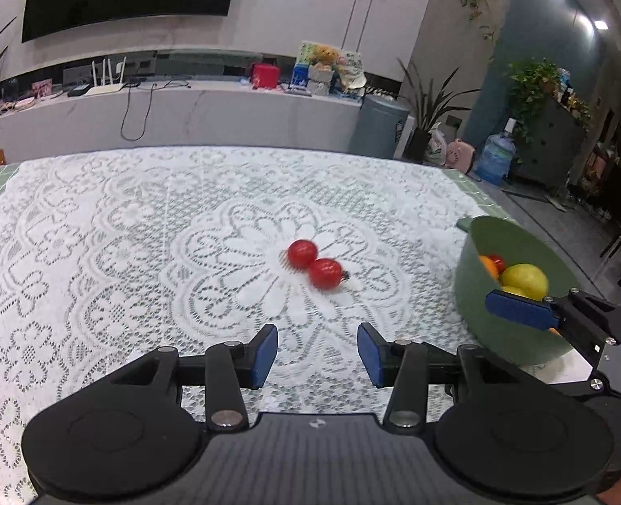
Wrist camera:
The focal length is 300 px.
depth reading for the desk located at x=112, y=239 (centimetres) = 27.9
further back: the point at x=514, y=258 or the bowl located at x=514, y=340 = point at x=514, y=258
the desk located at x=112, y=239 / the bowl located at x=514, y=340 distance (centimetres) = 41.6
